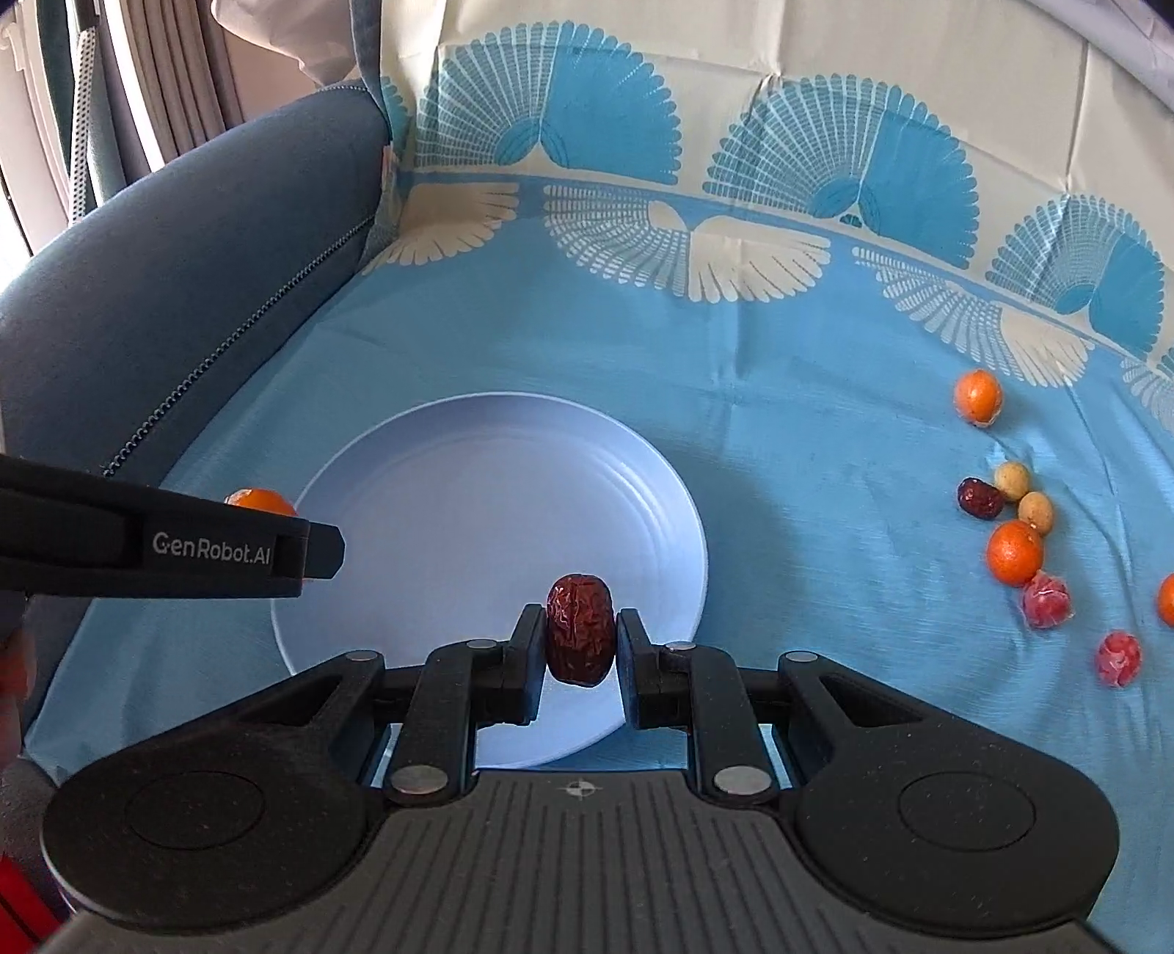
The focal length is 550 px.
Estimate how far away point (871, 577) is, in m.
0.247
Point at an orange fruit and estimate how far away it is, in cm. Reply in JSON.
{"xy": [1017, 548], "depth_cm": 22.5}
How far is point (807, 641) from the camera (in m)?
0.228
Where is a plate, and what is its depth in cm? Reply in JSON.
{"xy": [462, 505], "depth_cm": 26.7}
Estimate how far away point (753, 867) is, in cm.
4.3
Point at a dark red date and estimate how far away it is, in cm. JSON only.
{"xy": [984, 501], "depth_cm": 25.7}
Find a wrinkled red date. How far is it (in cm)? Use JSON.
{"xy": [580, 617], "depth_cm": 12.7}
